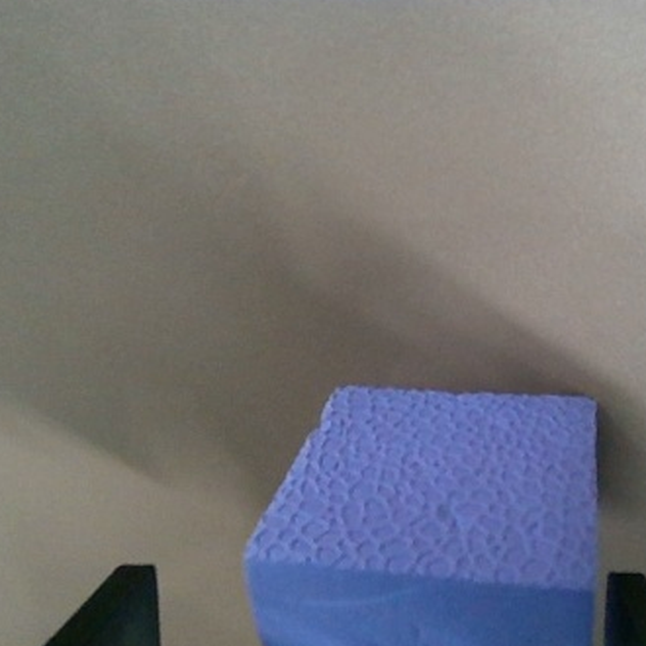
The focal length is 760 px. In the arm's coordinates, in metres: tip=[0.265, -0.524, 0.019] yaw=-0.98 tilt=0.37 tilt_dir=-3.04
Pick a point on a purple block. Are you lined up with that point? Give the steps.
Purple block: pixel (437, 523)
Spot straight below the gripper: (383, 610)
Offset right in the image: about 0.017 m
Offset up in the image: about 0.042 m
Image right, in the arm's axes = (cos(yaw), sin(yaw)) = (cos(-0.98), sin(-0.98)) = (0.557, -0.830)
Image up, in the arm's axes = (-sin(yaw), cos(yaw)) = (0.830, 0.557)
Move = offset right * image right + offset up * image up = 0.017 * (0.557, -0.830) + 0.042 * (0.830, 0.557) = (0.044, 0.009) m
New position = tip + move = (0.265, -0.524) + (0.044, 0.009) = (0.309, -0.515) m
Length of the move = sqrt(0.044^2 + 0.009^2) = 0.045 m
Lined up (within 0.02 m)? 0.045 >= 0.02, so no
